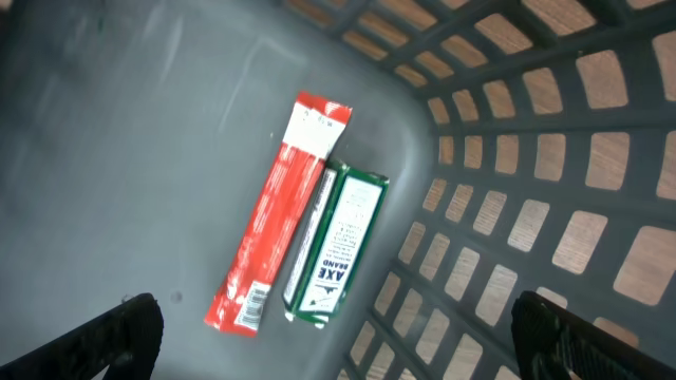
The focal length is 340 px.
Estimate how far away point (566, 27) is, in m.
0.115
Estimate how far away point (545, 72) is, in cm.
13.9
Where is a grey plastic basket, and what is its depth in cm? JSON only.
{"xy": [514, 116], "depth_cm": 16.6}
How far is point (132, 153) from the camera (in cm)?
19.4
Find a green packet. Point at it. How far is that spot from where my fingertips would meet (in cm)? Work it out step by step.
Where the fingertips would meet: at (335, 311), depth ≈ 9.5 cm
Green packet: at (353, 189), depth ≈ 19.7 cm
Ahead = object depth - fingertip depth = 19.7 - 9.5 = 10.2 cm
Right of the fingertips ≈ 0.9 cm
Down from the fingertips ≈ -3.4 cm
Straight-line distance = sqrt(ahead^2 + right^2 + down^2) = sqrt(10.2^2 + 0.9^2 + (-3.4)^2) = 10.8 cm
